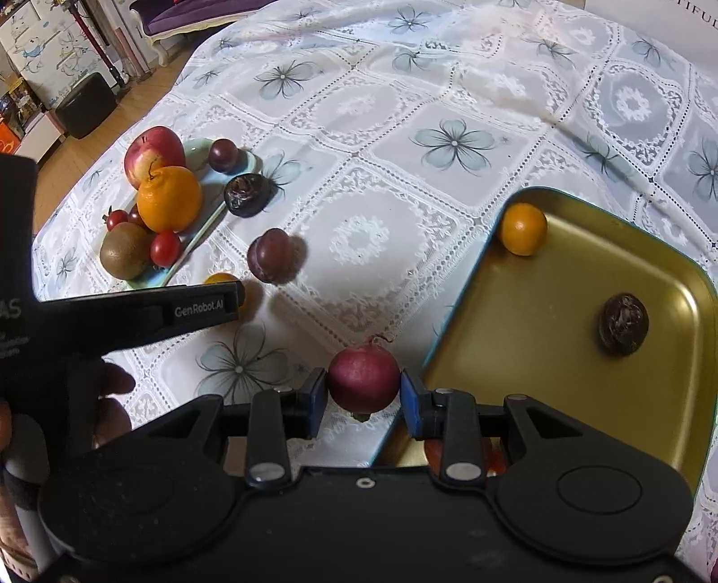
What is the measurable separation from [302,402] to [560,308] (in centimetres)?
19.6

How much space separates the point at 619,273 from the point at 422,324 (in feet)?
0.552

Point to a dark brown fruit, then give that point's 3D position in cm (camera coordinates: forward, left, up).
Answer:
(623, 324), at (17.7, -17.3, -2.1)

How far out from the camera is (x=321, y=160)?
0.301 m

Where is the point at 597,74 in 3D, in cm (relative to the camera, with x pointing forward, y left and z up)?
(26.2, -27.2, 26.1)

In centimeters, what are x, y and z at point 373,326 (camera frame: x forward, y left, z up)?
(22.5, -0.4, -2.2)

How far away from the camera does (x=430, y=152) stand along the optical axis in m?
0.285

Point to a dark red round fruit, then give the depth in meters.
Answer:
[363,379], 0.127 meters

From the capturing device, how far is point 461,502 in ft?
0.160

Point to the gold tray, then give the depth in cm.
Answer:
[560,359], 19.8 cm

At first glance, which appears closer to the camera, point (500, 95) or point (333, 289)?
point (333, 289)

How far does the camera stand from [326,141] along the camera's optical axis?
31.2 cm

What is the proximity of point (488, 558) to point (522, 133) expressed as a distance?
1.129 feet

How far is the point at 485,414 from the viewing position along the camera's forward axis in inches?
3.42

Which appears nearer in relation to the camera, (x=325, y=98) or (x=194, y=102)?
(x=325, y=98)

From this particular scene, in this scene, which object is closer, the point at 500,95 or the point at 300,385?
the point at 300,385

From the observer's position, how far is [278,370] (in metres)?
0.228

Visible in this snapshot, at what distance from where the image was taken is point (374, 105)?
0.328 m

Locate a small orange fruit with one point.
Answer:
(522,229)

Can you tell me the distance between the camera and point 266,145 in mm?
332

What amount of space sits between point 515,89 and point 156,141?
38.2cm
